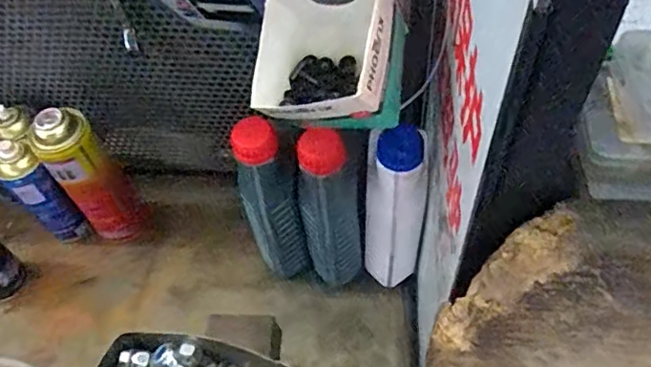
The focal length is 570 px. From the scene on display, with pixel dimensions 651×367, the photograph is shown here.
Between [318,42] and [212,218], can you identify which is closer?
[318,42]

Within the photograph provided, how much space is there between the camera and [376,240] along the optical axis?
673 mm

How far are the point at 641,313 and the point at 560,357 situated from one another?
0.063m

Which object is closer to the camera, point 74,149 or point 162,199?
point 74,149

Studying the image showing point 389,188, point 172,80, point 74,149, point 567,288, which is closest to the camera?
point 567,288

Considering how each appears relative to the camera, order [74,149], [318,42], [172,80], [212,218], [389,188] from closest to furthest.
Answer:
[318,42], [389,188], [74,149], [172,80], [212,218]

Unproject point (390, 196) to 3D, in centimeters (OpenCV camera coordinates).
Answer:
(6.9, 1.4, 60.3)

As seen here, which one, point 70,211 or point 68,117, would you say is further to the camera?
point 70,211

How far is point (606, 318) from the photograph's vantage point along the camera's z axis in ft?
1.084

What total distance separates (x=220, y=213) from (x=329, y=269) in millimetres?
205

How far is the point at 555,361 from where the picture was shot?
0.368m

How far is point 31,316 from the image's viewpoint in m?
0.768

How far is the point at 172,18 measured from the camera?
2.097 feet

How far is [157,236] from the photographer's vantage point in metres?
0.811

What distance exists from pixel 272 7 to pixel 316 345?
1.435ft

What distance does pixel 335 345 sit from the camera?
27.60 inches

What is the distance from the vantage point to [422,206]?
0.623 metres

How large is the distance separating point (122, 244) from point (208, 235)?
4.84 inches

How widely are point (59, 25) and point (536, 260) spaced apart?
23.92 inches

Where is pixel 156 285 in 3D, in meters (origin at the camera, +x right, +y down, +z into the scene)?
(-0.231, 0.138, 0.774)

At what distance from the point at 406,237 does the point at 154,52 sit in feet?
1.241

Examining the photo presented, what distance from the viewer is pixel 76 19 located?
25.93 inches

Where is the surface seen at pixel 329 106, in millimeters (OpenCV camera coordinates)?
(3, -54, 400)
